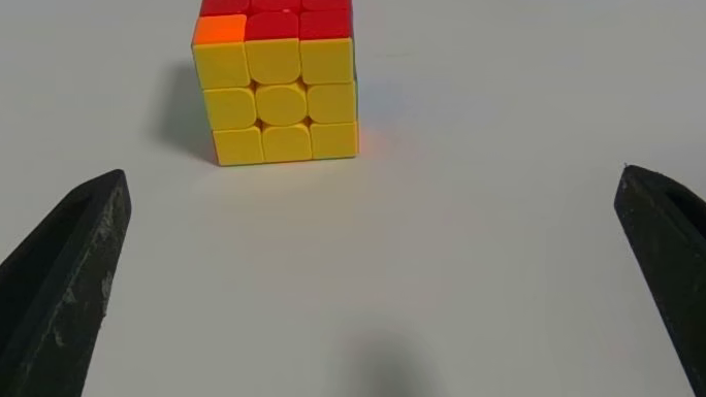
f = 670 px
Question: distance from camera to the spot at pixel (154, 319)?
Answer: Approx. 212 mm.

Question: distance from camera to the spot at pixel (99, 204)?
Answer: Approx. 106 mm.

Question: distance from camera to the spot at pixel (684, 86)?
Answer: Approx. 295 mm.

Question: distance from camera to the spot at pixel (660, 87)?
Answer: Approx. 294 mm.

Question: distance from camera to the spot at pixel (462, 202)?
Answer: Approx. 248 mm.

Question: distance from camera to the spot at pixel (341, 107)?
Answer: Approx. 245 mm.

